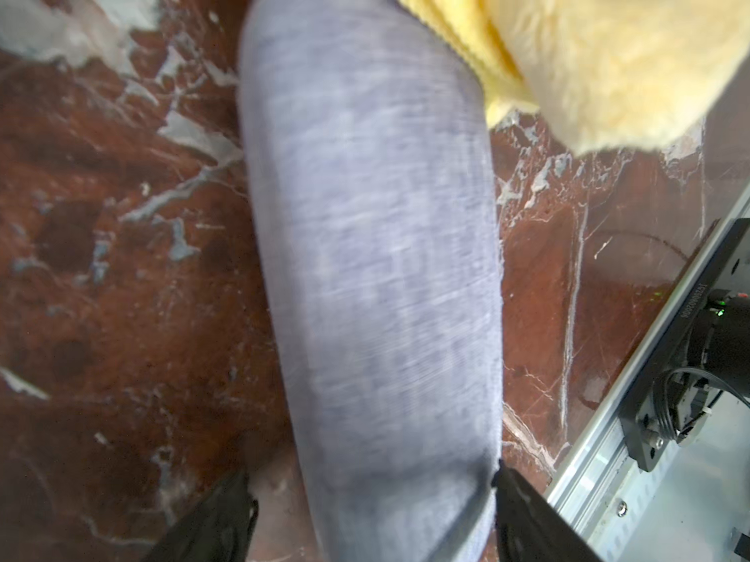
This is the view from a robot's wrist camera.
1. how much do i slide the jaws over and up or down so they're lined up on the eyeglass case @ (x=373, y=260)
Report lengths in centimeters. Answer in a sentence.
Pointing the fingers straight at the eyeglass case @ (x=373, y=260) calls for a shift of 0.1 cm right and 6.4 cm up.
